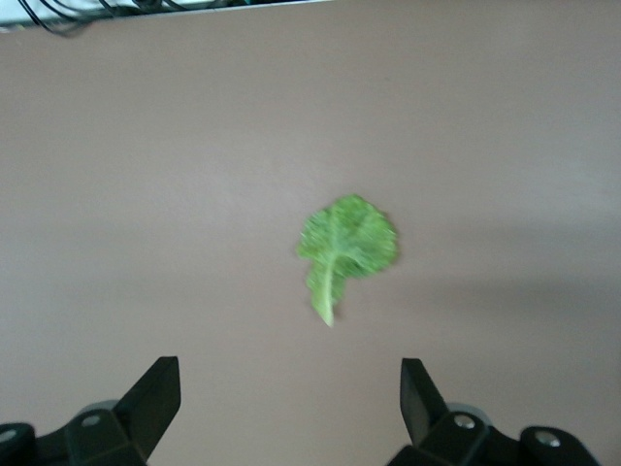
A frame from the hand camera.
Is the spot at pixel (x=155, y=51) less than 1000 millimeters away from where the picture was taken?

yes

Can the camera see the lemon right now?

no

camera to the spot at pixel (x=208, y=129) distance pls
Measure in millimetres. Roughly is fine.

540 millimeters

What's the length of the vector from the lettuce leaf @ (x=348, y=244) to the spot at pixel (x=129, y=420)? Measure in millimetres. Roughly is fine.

398 millimeters

